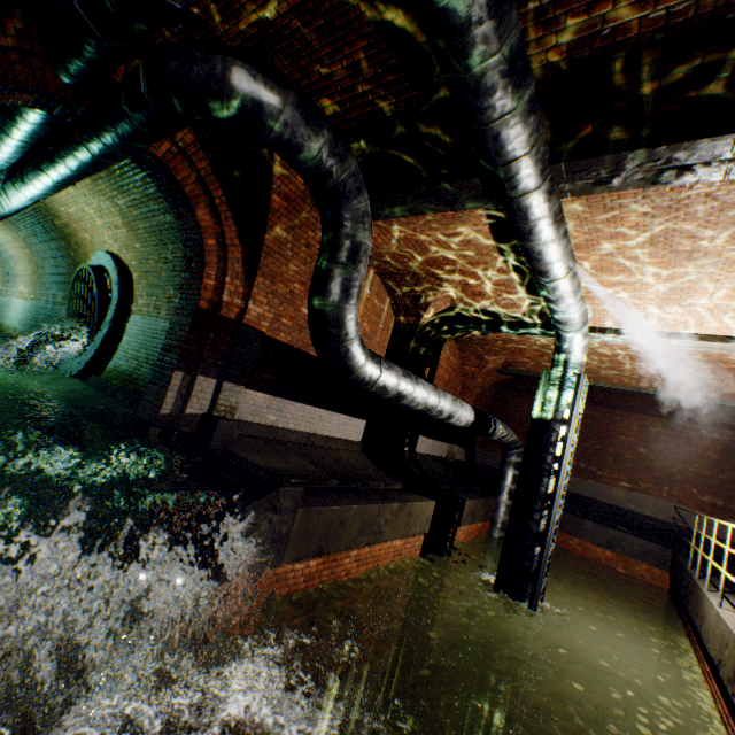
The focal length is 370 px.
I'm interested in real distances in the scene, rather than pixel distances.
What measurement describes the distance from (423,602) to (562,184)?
28.8ft

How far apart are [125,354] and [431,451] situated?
953 centimetres

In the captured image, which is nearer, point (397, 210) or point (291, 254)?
point (397, 210)

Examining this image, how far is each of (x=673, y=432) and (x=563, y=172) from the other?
14.9 meters

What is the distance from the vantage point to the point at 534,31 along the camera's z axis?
9.62ft

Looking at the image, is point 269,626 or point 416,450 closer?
point 269,626

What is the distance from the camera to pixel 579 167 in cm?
363

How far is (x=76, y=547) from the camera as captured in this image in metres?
3.26

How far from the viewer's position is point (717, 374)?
9109mm

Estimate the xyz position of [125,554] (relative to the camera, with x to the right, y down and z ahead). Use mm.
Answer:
(-2266, 1750, 3445)

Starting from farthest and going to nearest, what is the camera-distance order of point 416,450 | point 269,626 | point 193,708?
point 416,450 > point 269,626 > point 193,708

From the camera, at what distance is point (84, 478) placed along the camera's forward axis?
4.25 metres

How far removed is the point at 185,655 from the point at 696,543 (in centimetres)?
1612

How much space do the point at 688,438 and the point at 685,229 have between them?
12969 millimetres

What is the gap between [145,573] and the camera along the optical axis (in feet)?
11.0

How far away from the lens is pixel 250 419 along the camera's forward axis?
6.73 metres

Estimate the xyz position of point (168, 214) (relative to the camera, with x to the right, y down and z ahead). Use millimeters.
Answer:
(-3914, -3012, 7219)

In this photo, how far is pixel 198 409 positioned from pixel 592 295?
7.23 m

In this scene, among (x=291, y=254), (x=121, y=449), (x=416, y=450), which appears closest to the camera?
(x=121, y=449)

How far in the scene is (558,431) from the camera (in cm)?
735

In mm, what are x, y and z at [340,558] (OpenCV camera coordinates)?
(-421, 2980, 5727)

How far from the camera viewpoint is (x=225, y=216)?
5.68 m

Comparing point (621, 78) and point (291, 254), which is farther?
point (291, 254)
